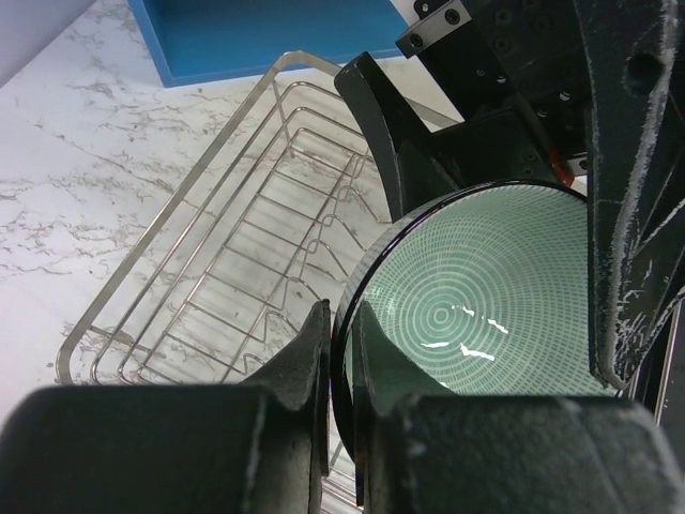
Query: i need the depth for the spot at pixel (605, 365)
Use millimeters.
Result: Maybe 111 millimeters.
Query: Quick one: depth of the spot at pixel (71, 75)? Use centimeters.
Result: Roughly 45.2 centimeters.
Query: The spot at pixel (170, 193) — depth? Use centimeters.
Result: It's about 41.8 centimeters away.
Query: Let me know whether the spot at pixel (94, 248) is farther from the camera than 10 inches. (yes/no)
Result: Yes.
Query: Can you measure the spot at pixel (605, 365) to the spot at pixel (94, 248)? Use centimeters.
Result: Close to 41.7 centimeters.
